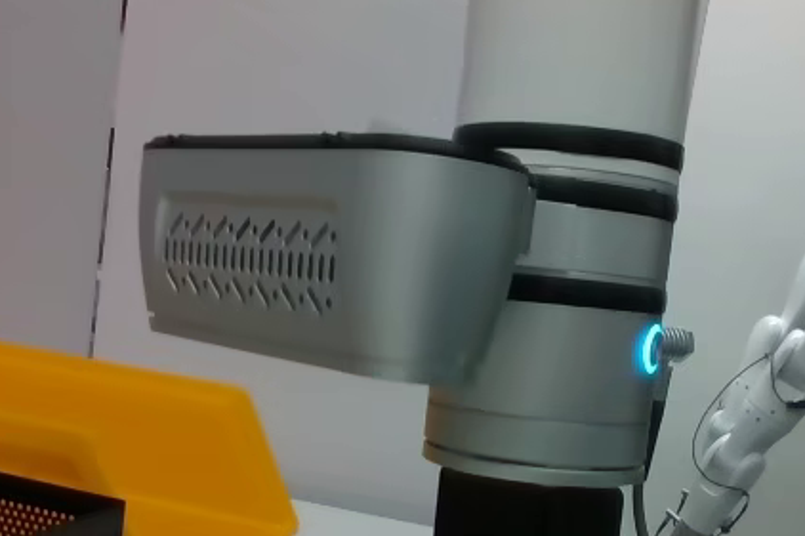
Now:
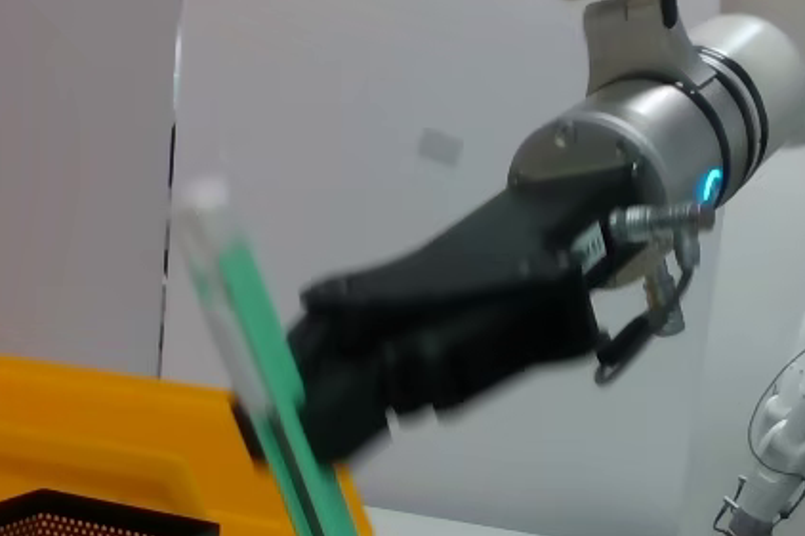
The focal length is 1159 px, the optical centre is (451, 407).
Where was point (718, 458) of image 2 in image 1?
[663, 470]
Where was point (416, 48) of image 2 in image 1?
[366, 36]
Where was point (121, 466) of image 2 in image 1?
[26, 440]
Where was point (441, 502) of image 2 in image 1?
[376, 499]
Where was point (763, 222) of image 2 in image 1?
[716, 237]
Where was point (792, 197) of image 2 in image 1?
[744, 214]
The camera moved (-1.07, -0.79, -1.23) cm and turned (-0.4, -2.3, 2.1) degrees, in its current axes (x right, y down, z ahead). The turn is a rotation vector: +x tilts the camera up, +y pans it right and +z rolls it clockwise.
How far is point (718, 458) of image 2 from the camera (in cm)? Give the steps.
In image 1: (663, 470)
Lens distortion: small
Without the rotation = (663, 470) rotated by (0.4, 2.3, -2.1) degrees = (713, 454)
Shift in x = 713 - 718 = -5 px, too small to triangulate
Depth ~ 249.1 cm
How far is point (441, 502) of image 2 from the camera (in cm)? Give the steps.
In image 1: (376, 499)
Lens distortion: small
Without the rotation = (376, 499) rotated by (0.4, 2.3, -2.1) degrees = (426, 493)
Shift in x = 426 - 441 = -15 px
Pixels from centre = 426 - 451 = -25 px
Depth = (focal length * move right - pixels from centre * move ahead) / shift = (1159 * (-1.07) - (-25) * (-1.23)) / (-15) = (-1240.13 - 30.75) / (-15) = -1270.88 / (-15) = 84.7 cm
